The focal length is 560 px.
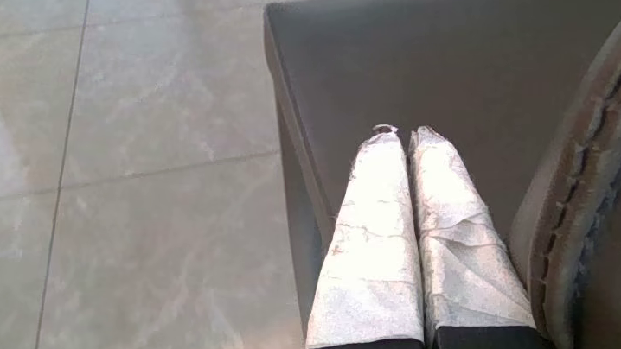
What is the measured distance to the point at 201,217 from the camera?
107.1 cm

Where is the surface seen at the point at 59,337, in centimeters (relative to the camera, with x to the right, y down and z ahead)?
(-39.6, 25.9, 91.6)

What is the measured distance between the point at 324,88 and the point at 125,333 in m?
0.704

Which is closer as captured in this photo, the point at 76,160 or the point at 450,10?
the point at 450,10

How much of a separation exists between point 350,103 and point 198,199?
0.800 meters

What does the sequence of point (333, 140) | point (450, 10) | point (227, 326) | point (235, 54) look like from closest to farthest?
point (333, 140) → point (450, 10) → point (227, 326) → point (235, 54)

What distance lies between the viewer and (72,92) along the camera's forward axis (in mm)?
1353

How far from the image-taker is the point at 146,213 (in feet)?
3.563

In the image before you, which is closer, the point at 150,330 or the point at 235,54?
the point at 150,330

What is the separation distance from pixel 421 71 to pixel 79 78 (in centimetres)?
121.3

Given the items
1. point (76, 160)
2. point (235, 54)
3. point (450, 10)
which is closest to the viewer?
point (450, 10)

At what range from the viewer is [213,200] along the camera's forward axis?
43.19 inches

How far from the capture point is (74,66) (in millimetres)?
1424

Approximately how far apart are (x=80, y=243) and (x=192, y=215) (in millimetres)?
203

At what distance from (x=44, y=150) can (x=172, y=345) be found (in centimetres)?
57.3

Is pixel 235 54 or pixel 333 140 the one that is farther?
pixel 235 54

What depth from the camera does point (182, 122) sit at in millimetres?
1262

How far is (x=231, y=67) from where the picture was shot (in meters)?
1.395

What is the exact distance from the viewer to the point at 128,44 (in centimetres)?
148.6

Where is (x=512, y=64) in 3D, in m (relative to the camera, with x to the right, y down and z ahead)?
(0.141, -0.077, 0.377)

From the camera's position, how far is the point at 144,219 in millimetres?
1076

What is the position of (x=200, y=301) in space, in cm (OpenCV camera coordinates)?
(-18.0, 21.1, 94.5)

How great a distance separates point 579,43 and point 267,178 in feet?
2.593
